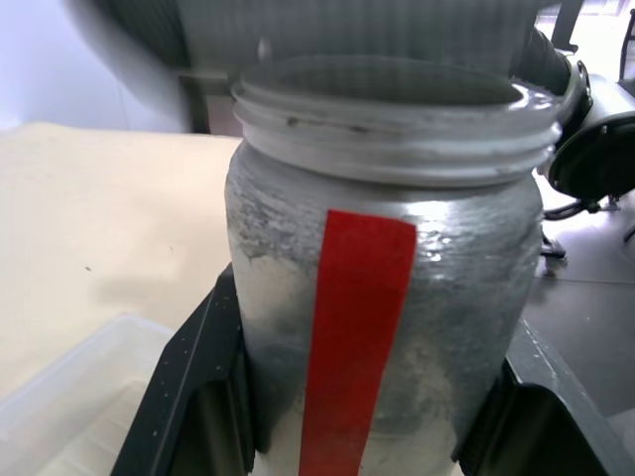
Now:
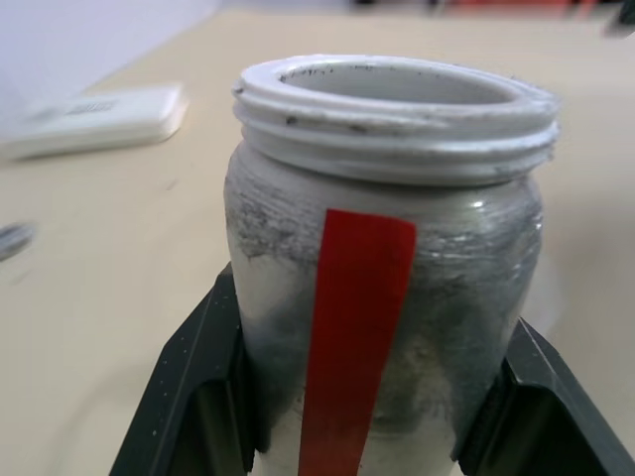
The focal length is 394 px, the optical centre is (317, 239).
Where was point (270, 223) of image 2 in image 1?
moved
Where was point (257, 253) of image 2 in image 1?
moved
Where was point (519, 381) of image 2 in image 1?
on the gripper
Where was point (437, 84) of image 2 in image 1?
moved
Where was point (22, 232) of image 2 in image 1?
out of view
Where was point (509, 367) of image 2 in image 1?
on the gripper
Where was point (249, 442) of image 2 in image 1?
on the gripper
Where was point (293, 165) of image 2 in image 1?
moved
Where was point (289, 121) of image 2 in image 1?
moved
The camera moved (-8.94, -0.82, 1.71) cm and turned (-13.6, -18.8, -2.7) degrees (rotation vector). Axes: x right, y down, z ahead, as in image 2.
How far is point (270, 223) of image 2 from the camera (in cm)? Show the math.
In image 1: it moved, so can't triangulate
Depth ~ 5.5 cm
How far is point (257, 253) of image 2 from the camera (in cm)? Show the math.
In image 1: it moved, so can't triangulate
Depth ~ 5.6 cm
